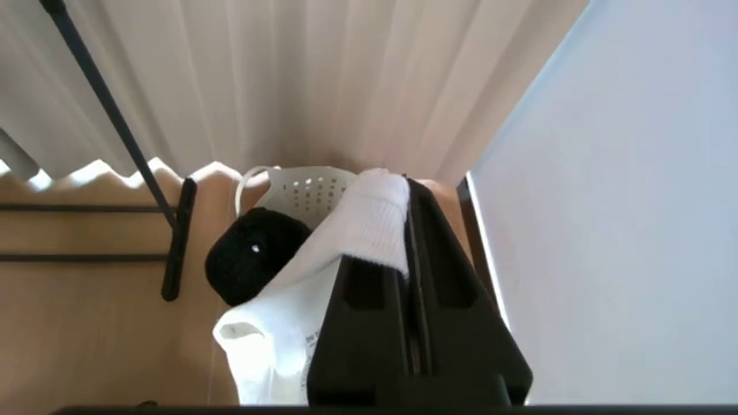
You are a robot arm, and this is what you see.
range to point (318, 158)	126 cm
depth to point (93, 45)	86 cm
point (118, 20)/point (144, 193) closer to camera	point (118, 20)
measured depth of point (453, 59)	94 cm
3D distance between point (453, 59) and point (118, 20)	75 cm
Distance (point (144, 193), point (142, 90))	42 cm
